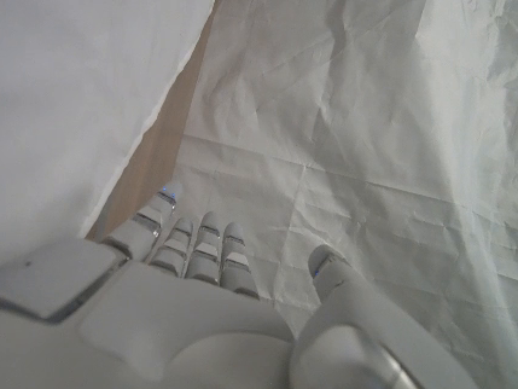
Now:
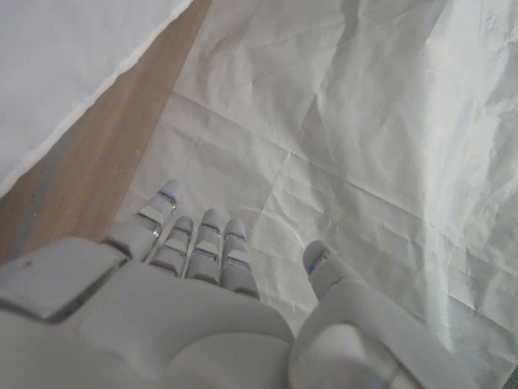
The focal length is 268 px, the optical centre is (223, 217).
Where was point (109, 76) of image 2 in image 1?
[137, 136]
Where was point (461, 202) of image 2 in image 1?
[488, 177]
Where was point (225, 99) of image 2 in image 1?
[233, 131]
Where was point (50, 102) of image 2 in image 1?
[97, 171]
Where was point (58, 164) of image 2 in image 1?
[104, 225]
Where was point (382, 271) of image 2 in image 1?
[423, 263]
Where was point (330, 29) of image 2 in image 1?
[320, 46]
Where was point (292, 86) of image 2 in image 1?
[295, 104]
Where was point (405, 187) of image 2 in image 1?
[427, 175]
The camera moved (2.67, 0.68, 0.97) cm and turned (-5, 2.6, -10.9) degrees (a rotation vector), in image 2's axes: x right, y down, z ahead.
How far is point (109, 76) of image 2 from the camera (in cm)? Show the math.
Same point in image 1: (137, 136)
Lens distortion: small, but non-square pixels can throw off triangulation
Estimated depth ≈ 26.0 cm
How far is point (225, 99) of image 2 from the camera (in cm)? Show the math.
Same point in image 1: (233, 131)
Lens distortion: small, but non-square pixels can throw off triangulation
Estimated depth ≈ 49.4 cm
